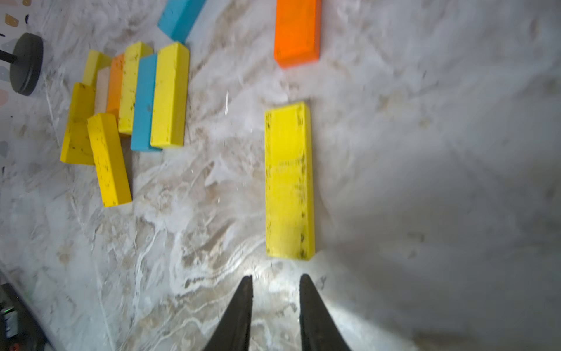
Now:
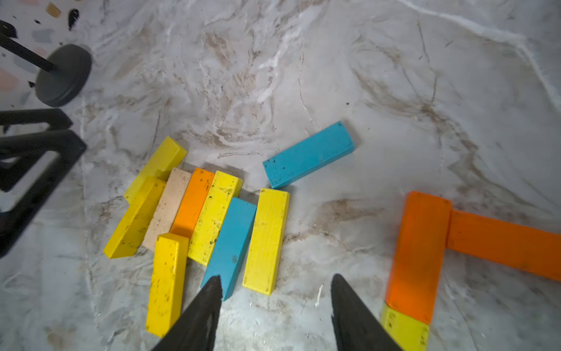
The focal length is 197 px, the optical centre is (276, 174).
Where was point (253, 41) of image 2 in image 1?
out of view
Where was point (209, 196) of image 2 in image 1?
[124, 73]
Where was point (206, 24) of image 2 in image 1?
out of view
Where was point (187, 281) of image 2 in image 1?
[131, 159]
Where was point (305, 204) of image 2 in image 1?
[202, 31]
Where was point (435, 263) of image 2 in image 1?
out of view
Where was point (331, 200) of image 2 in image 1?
[222, 11]
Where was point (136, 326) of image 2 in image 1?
[106, 217]
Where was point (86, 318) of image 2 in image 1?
[77, 231]
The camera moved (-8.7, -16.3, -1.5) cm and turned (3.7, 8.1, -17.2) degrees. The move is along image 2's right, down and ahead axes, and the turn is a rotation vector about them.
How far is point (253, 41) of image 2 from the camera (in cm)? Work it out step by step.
Match in image 1: out of view, so can't triangulate
Estimated depth ≈ 26.8 cm
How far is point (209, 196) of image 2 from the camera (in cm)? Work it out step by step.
Match in image 1: (124, 73)
Lens distortion: small, but non-square pixels can throw off triangulation
Estimated depth ≈ 21.5 cm
